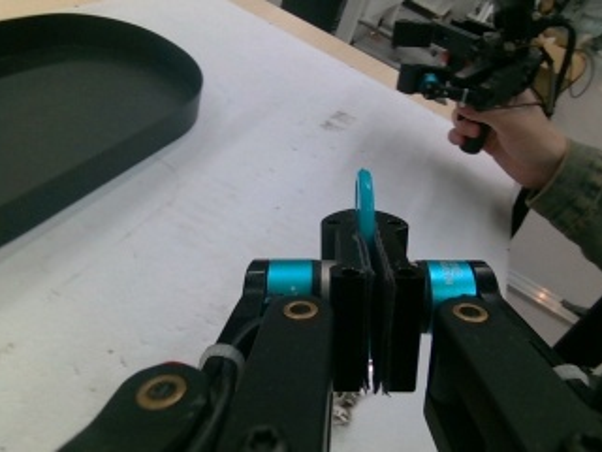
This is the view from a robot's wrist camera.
which one closer to camera, the surface at [226, 306] or the black oval tray seen at [38, 123]? surface at [226, 306]
Given 20 cm, is the surface at [523, 162] nearer the camera than that? Answer yes or no. no
I want to know how far the surface at [198, 174] is from the camera. Use cm. Number only. 32.2
The surface at [91, 213] and the surface at [59, 93]: which of them is farther from the lens? surface at [59, 93]
What depth would a depth sensor at the camera report for the surface at [121, 324]? Use cm. Number only. 22.7
depth from camera for the surface at [31, 345]
Use cm. Number only. 20.7
How far do you reckon the surface at [59, 93] is from the black oval tray seen at [38, 123]? Use cm. Number only. 4.2
